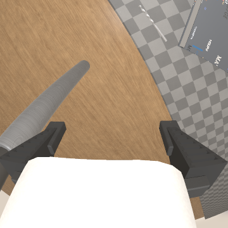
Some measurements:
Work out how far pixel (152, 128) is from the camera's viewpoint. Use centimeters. It's roughly 126.0cm from the lens.
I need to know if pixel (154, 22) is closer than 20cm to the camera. Yep
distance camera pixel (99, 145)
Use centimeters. 141.4cm from the camera.
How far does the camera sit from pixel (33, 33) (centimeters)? Maybe 87.9cm.
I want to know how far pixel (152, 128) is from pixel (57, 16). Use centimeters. It comes to 117.3cm.
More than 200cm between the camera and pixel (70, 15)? Nope
